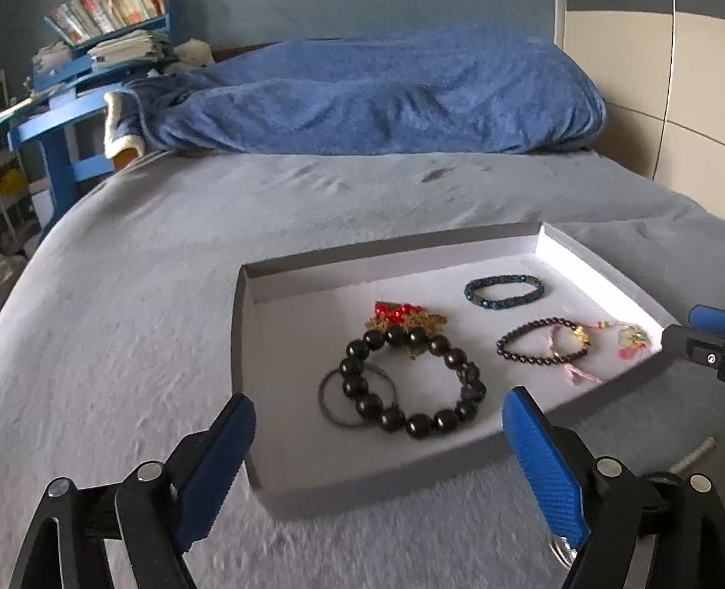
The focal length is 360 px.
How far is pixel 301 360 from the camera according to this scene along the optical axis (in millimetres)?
232

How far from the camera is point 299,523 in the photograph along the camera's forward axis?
0.463 feet

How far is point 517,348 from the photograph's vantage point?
232 mm

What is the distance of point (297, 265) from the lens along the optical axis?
11.02 inches

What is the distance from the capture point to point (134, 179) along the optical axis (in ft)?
1.868

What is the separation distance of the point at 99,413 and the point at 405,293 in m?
0.249

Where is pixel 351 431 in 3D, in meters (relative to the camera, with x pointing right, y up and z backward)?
(-0.006, -0.073, -0.185)

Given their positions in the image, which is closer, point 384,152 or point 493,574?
point 493,574

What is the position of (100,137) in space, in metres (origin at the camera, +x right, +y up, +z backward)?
(-1.300, 0.770, -1.301)

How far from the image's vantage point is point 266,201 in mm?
490

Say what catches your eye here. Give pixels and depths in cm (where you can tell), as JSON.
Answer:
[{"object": "blue bead bracelet", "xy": [505, 290]}, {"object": "thin dark ring", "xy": [348, 402]}, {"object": "shallow white tray", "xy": [257, 288], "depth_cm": 27.8}, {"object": "dark red bead bracelet", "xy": [532, 348]}, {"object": "blue blanket", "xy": [368, 95], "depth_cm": 79.9}, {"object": "black bead bracelet", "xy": [415, 382]}]

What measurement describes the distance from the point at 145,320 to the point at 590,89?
1150 mm

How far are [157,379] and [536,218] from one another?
18.36 inches

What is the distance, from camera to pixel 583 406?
160 mm

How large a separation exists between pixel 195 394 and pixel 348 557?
137 millimetres

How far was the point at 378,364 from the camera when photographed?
0.742 feet

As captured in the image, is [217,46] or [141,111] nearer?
[141,111]
